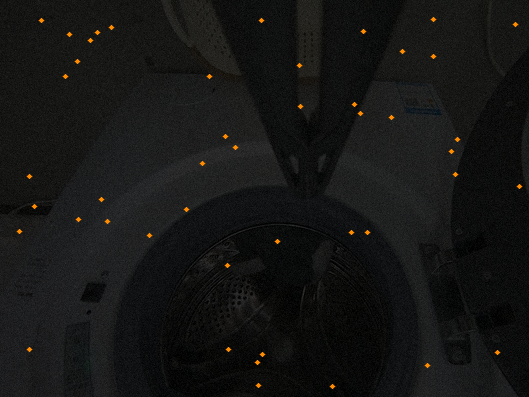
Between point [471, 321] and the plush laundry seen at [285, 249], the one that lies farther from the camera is the plush laundry seen at [285, 249].
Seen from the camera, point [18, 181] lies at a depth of 99.0cm.
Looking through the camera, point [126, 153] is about 44.5cm away.
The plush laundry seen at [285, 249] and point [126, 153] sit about 30.0cm from each other.
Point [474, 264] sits 24.6cm from the camera.
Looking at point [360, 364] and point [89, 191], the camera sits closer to point [360, 364].
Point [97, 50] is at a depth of 60.6cm.
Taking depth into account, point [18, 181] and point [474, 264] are 128.6cm apart.
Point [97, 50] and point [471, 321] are 79.5cm apart.
